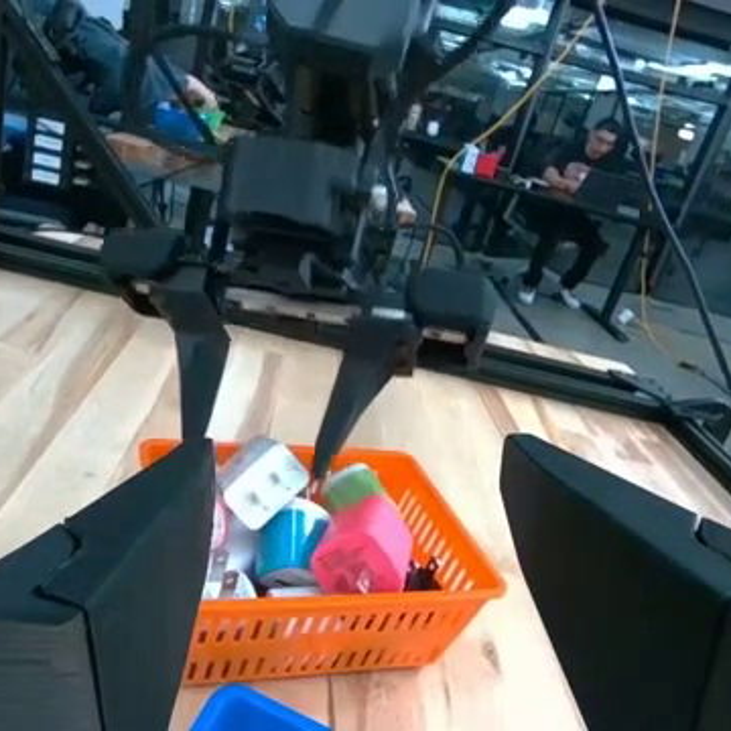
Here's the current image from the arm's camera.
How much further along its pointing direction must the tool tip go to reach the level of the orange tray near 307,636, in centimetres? Looks like 12.2 centimetres.
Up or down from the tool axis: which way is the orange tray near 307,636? It's down in the gripper's frame.
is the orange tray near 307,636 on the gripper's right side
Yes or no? no
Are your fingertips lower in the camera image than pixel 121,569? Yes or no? No.
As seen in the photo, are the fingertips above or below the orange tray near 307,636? In the photo, the fingertips are above the orange tray near 307,636.
